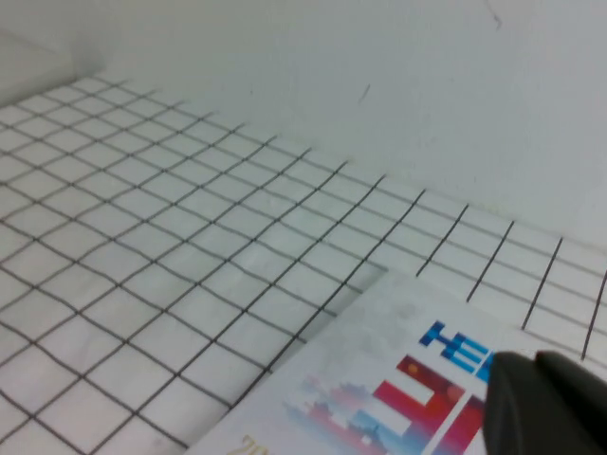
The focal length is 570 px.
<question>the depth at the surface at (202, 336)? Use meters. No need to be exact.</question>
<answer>0.43 m, roughly.</answer>
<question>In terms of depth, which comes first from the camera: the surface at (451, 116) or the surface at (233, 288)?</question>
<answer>Closer: the surface at (233, 288)</answer>
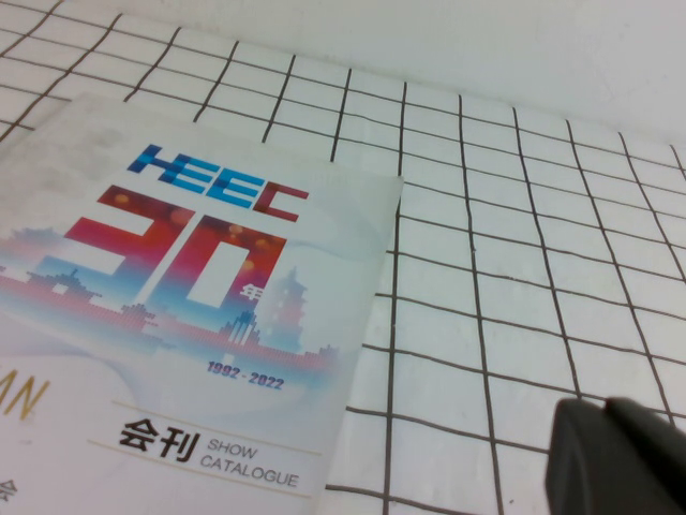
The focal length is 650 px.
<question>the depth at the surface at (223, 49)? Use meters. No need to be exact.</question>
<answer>0.53 m, roughly.</answer>
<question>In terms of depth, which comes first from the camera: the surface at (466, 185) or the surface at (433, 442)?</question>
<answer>Closer: the surface at (433, 442)</answer>
